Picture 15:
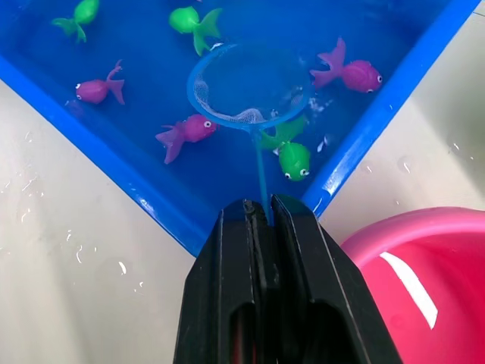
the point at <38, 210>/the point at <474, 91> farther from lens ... the point at <38, 210>
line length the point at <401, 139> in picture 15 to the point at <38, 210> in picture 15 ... 28.9 cm
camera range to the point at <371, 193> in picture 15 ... 19.3 cm
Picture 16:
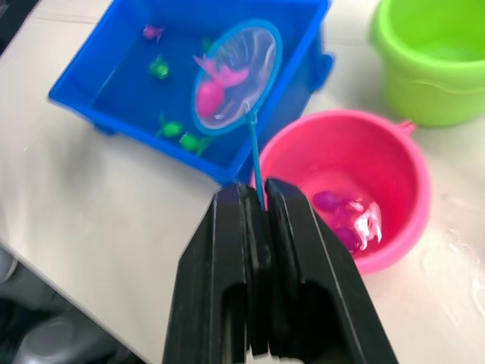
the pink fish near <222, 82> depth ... 20.0 cm
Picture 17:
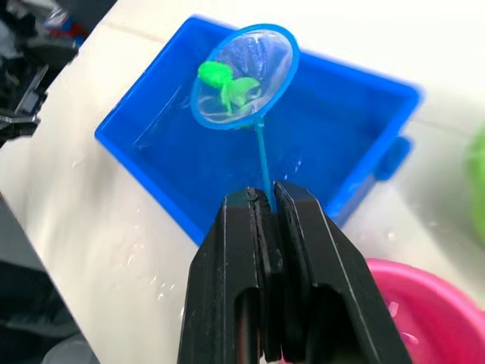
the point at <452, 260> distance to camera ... 23.0 cm
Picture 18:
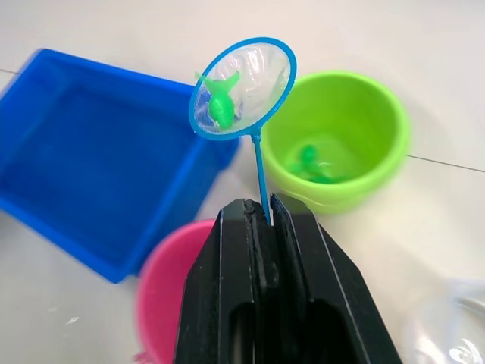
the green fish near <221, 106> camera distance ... 18.1 cm
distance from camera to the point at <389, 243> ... 27.8 cm
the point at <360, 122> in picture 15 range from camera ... 12.6 cm
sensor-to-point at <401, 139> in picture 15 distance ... 19.9 cm
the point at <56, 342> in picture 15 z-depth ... 21.7 cm
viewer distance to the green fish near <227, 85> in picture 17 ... 18.2 cm
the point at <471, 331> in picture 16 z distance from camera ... 21.4 cm
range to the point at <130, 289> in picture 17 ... 34.8 cm
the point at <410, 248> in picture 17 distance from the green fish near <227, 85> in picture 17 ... 20.0 cm
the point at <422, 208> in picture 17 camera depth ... 25.5 cm
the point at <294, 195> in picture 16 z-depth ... 7.5 cm
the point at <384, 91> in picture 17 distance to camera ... 24.5 cm
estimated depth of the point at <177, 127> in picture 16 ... 36.3 cm
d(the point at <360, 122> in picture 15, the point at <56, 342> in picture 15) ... 25.5 cm
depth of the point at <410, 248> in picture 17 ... 24.5 cm
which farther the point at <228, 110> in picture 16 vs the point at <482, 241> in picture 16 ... the point at <482, 241> in picture 16
